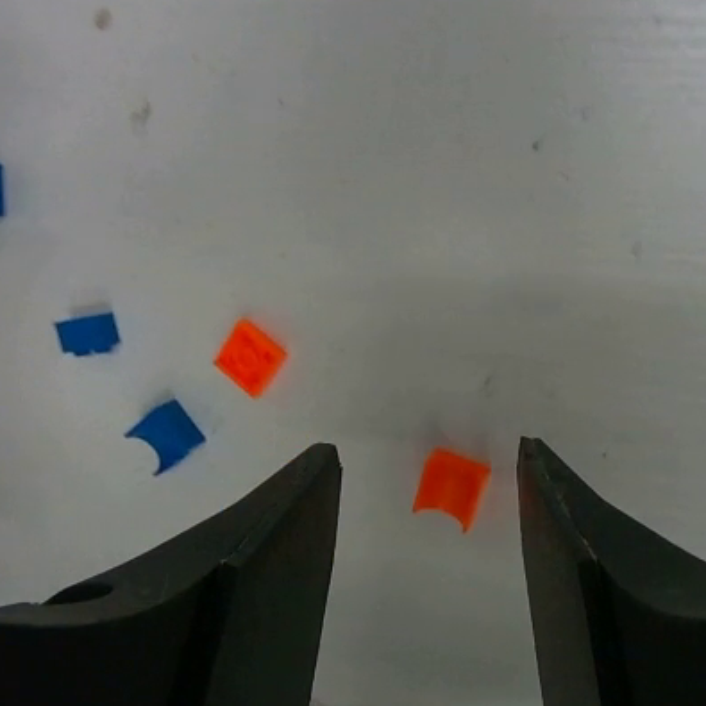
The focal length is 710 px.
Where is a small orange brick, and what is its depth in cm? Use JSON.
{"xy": [252, 358], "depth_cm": 19.8}
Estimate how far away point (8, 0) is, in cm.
19.6
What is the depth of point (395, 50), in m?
0.171
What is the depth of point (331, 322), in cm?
19.2
